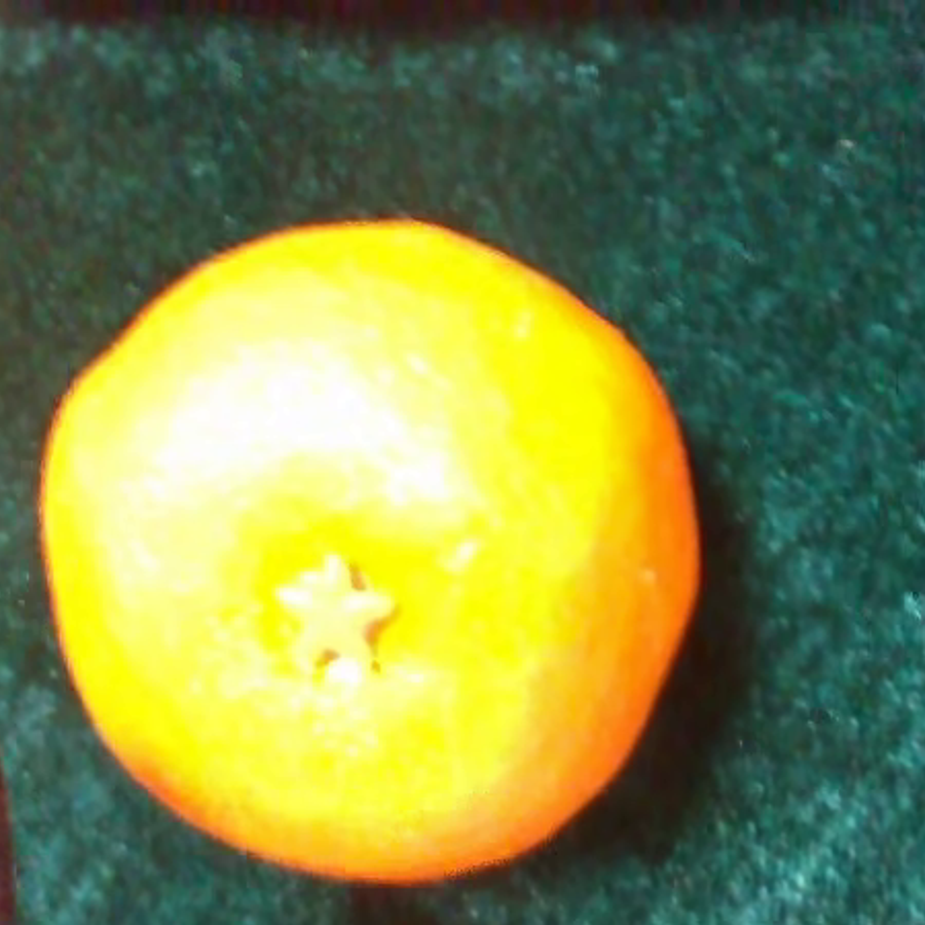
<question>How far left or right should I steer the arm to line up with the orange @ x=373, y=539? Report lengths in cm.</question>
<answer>Left 1.1 cm</answer>
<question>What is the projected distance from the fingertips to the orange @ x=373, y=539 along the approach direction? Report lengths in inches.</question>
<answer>0.4 in</answer>
